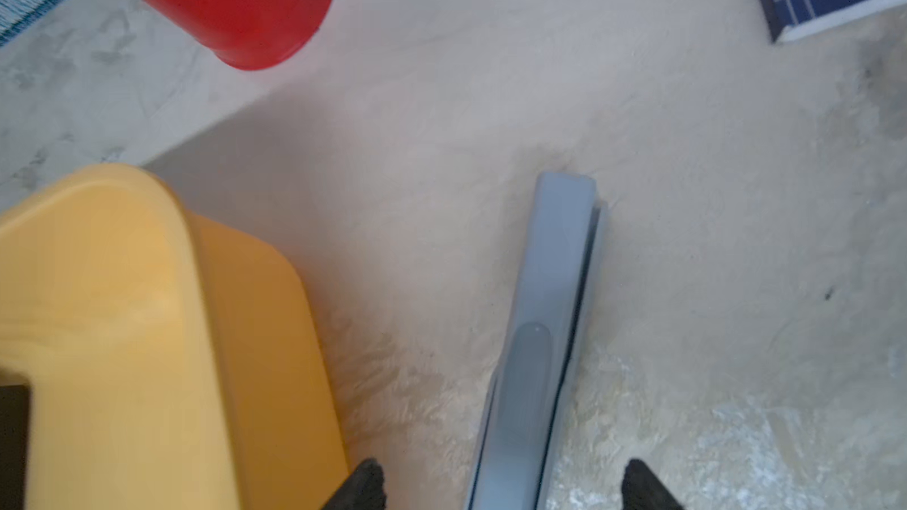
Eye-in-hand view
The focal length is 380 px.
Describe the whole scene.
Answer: A long grey object resembling a stapler rests on a scuffed, pale surface, with two dark gripper tips at the bottom edge. A yellow-orange plastic bin with something dark inside fills the lower left. Part of a red object is at the top, and the corner of a dark blue and white item is at the upper right.
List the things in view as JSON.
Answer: ["grey stapler-like object", "yellow-orange plastic bin", "dark object in the bin", "red object", "dark blue and white item", "two dark gripper tips"]
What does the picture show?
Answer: A grey object that looks like a stapler lies on a worn, pale surface between two dark gripper tips, with a yellow bin to its left.
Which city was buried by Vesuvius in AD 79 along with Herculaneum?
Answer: Pompeii
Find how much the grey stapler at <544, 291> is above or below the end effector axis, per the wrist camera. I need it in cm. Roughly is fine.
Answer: Jog 3 centimeters up.
